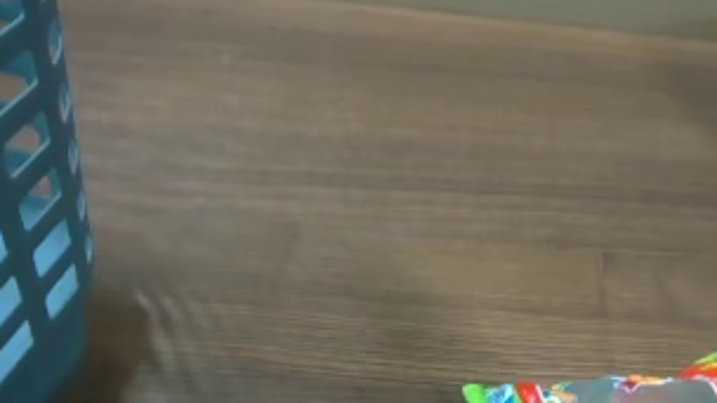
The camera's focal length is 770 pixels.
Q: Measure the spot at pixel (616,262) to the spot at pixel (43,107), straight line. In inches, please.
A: About 10.7 inches.
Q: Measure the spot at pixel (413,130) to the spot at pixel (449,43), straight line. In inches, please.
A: About 4.8 inches.
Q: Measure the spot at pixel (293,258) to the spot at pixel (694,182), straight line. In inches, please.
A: About 9.6 inches.
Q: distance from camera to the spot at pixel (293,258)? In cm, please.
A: Approximately 40.2 centimeters.
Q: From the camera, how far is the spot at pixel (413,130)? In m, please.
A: Maybe 0.491 meters.
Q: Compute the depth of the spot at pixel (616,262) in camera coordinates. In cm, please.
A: Depth: 39.3 centimeters.
